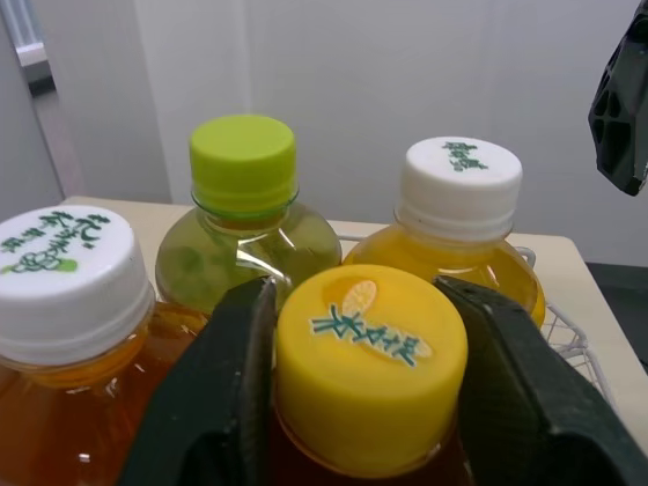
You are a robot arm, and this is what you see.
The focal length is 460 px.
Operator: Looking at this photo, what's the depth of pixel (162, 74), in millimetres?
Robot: Pixel (162, 74) appears at a camera distance of 769 millimetres.
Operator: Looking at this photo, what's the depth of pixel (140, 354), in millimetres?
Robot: Pixel (140, 354) appears at a camera distance of 95 millimetres.
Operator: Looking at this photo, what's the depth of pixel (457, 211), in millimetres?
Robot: Pixel (457, 211) appears at a camera distance of 99 millimetres.
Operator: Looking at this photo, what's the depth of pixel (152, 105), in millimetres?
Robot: Pixel (152, 105) appears at a camera distance of 761 millimetres.
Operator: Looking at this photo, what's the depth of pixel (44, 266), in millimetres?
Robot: Pixel (44, 266) appears at a camera distance of 78 millimetres.
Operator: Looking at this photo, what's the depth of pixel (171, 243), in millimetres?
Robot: Pixel (171, 243) appears at a camera distance of 146 millimetres.
